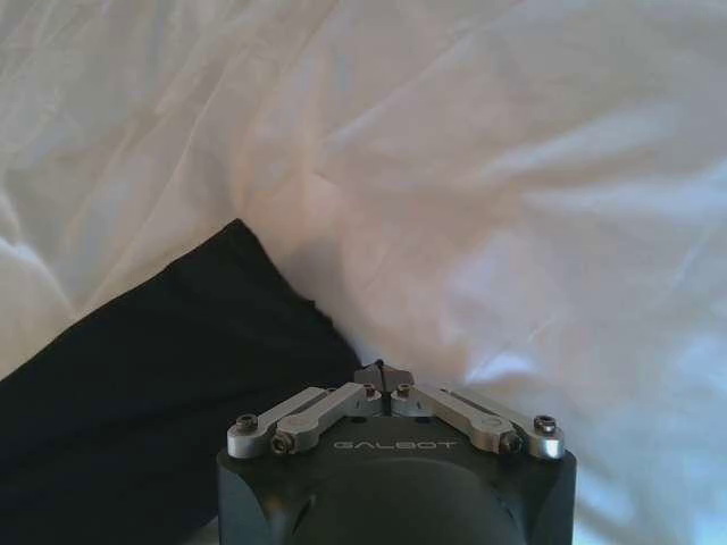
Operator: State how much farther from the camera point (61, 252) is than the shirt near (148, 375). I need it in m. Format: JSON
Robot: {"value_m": 0.081}
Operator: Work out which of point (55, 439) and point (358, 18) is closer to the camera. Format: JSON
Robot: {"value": "point (55, 439)"}
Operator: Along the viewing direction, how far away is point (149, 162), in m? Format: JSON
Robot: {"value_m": 0.395}
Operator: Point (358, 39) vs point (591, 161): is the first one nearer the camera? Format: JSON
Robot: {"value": false}
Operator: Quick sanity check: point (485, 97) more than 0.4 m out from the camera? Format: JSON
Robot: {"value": false}
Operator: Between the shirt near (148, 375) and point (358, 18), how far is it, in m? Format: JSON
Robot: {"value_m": 0.342}
